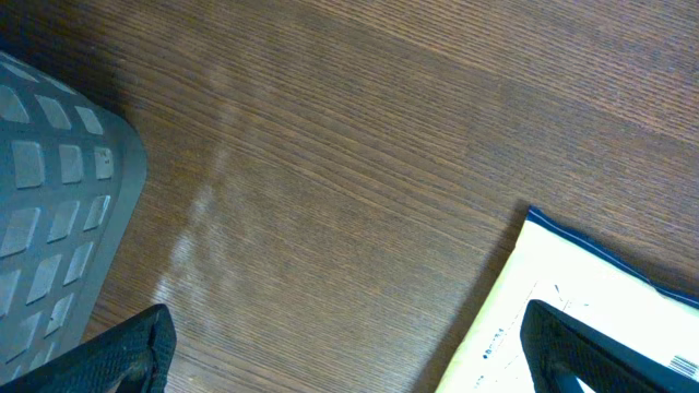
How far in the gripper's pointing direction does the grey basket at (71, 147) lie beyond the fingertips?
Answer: Something like 97 mm.
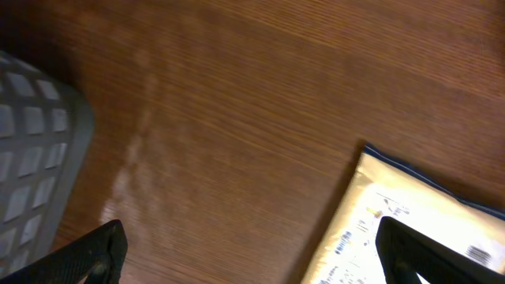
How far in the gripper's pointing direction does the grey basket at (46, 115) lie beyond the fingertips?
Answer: Something like 106 mm.
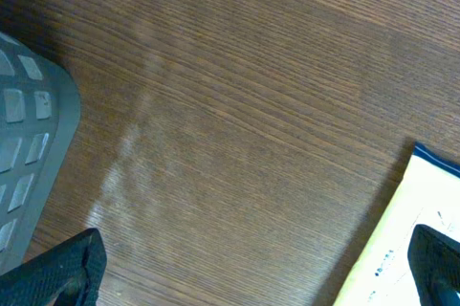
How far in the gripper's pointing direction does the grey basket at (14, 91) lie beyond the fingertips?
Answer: Something like 97 mm.
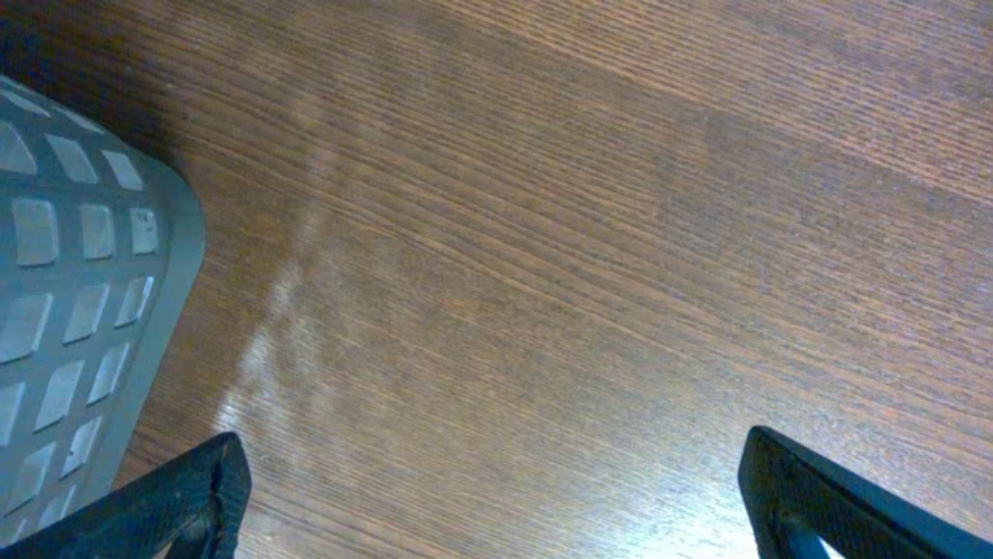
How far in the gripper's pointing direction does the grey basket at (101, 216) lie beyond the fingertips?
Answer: Something like 98 mm.
